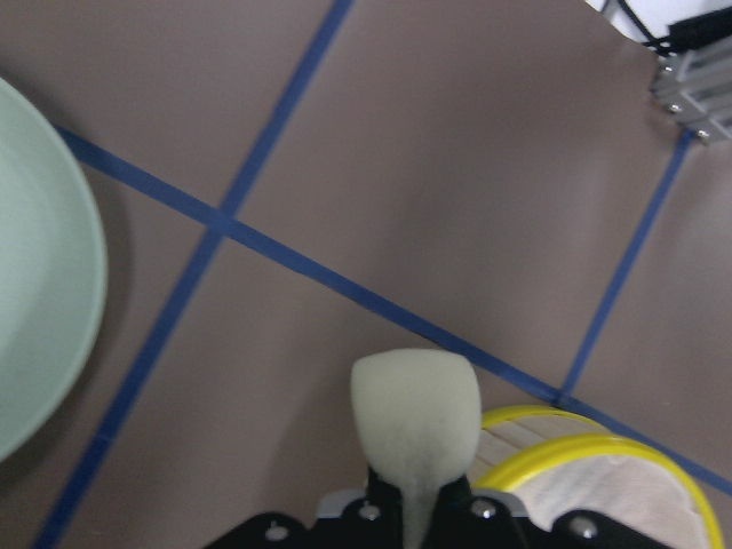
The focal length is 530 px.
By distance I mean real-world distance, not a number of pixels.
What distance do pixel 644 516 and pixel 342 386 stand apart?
0.666 ft

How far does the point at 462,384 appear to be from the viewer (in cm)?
16.9

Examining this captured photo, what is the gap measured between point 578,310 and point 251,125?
235mm

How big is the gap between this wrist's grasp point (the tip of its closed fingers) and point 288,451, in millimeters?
141

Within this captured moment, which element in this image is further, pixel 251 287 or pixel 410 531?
pixel 251 287

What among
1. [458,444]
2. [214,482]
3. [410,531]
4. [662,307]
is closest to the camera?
[410,531]

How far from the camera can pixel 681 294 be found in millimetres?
379

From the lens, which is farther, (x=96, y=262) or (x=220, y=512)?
(x=220, y=512)

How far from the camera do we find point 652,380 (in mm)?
372

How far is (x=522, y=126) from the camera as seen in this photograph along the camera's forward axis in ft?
1.079

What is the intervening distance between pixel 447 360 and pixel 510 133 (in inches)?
7.88

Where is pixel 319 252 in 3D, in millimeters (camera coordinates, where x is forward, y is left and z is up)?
(287, 28, 12)

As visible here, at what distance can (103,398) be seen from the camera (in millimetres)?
252

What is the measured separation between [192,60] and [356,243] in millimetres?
124

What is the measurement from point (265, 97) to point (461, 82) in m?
0.117

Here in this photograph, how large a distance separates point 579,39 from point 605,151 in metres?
0.074

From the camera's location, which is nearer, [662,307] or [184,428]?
[184,428]

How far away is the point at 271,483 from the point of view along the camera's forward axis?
0.281m

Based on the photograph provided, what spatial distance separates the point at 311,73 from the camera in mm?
283

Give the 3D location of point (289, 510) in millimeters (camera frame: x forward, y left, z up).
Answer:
(285, 44, -128)

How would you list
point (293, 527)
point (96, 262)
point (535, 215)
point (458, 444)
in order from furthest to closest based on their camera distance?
point (535, 215)
point (96, 262)
point (458, 444)
point (293, 527)

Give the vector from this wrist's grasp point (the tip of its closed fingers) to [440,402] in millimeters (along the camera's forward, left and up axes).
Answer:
(1, -9, 19)

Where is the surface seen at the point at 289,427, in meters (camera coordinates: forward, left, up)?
(0.284, 0.044, -0.082)

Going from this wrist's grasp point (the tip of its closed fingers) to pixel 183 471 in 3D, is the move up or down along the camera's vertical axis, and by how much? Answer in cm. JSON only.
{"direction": "down", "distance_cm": 4.1}

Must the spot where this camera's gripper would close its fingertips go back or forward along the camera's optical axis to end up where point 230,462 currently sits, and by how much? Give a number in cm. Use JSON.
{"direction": "forward", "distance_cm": 11.3}

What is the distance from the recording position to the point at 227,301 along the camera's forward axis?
0.271 m

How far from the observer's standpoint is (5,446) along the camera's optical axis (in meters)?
0.220
